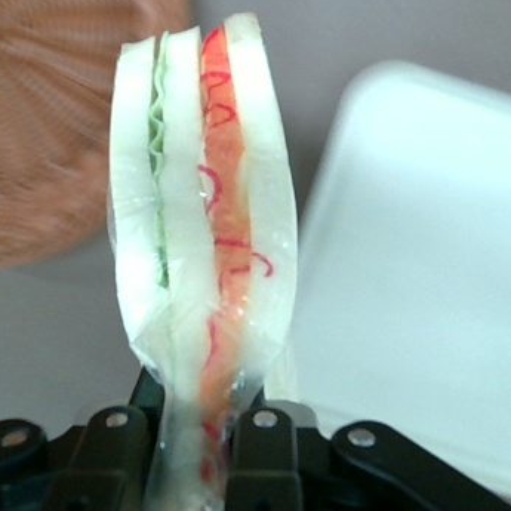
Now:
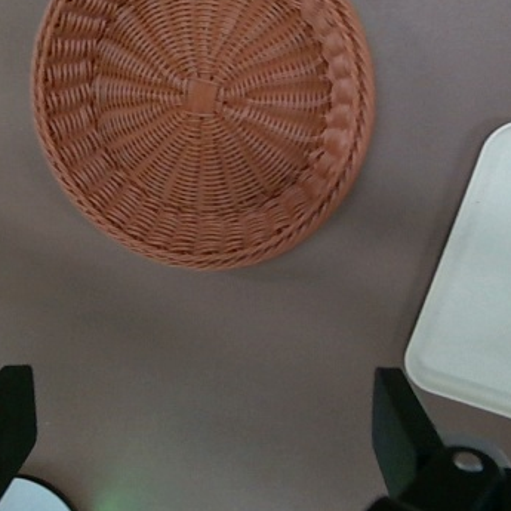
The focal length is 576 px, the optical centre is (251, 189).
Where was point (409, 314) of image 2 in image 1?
hidden
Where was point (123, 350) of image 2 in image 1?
out of view
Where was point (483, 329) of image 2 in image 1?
[346, 343]
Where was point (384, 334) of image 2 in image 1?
hidden
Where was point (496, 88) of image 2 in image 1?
[363, 25]
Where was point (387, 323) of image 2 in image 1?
hidden
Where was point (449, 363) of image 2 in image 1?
[304, 386]
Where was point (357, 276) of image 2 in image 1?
hidden
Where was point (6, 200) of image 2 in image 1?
out of view
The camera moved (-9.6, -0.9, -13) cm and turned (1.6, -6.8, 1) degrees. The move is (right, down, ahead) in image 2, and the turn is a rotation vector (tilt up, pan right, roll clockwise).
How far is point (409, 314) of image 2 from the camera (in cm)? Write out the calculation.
In image 1: hidden, so can't triangulate
Depth ~ 53.7 cm
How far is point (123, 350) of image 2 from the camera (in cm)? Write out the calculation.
In image 1: out of view, so can't triangulate
Depth ~ 60.1 cm
